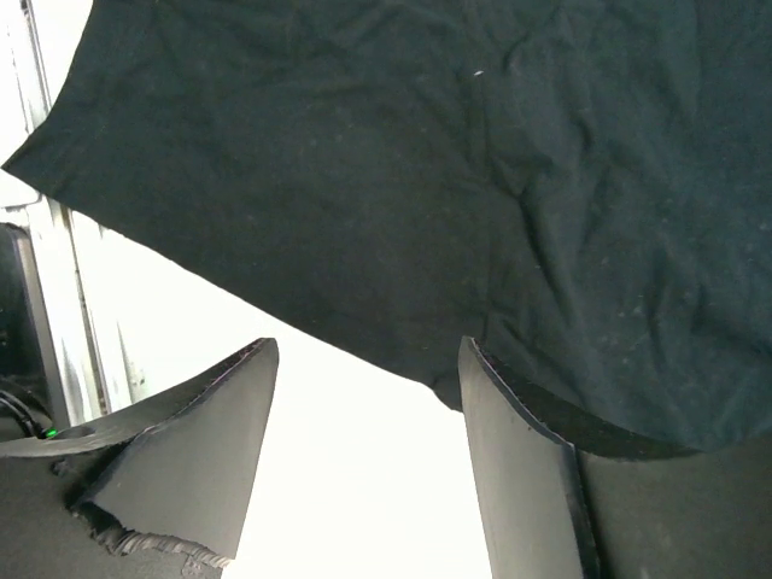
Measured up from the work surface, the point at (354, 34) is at 0.0 inches.
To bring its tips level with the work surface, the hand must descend 3.2 inches.
